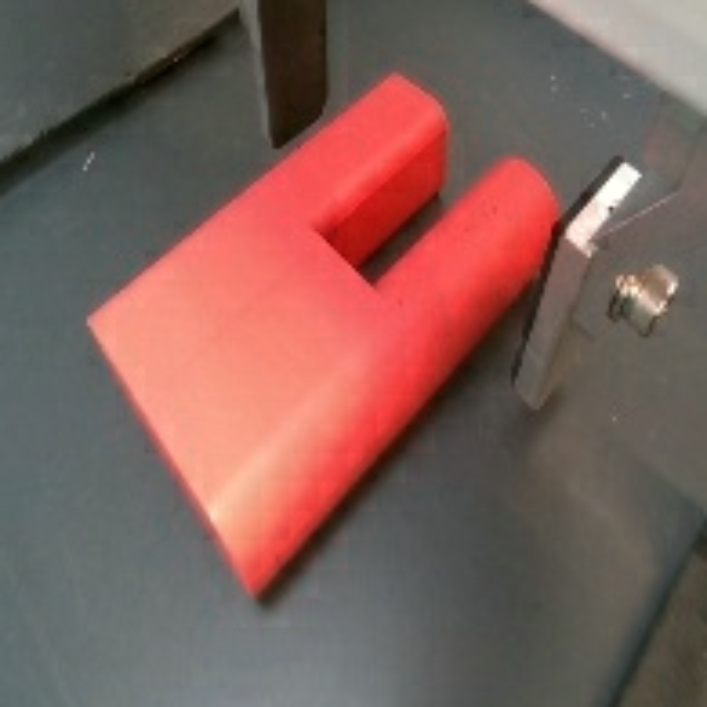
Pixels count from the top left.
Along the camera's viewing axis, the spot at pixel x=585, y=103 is 7.6 inches out.
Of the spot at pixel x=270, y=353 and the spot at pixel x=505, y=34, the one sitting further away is the spot at pixel x=505, y=34.
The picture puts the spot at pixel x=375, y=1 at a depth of 9.2 inches.
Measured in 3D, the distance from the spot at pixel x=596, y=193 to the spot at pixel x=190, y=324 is 3.4 inches.
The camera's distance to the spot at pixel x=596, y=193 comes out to 4.3 inches.
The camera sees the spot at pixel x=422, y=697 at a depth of 4.3 inches.
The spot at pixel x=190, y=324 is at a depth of 5.0 inches.
